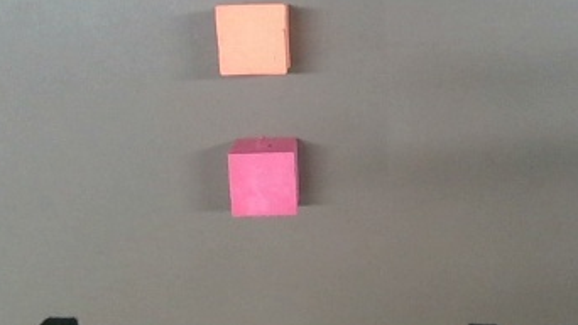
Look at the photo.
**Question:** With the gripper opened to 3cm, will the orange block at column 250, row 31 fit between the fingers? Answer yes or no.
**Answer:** no

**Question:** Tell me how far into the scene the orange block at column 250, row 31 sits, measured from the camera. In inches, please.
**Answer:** Close to 22.1in.

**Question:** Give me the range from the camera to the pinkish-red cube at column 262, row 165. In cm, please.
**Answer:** The camera is 58.9cm from the pinkish-red cube at column 262, row 165.

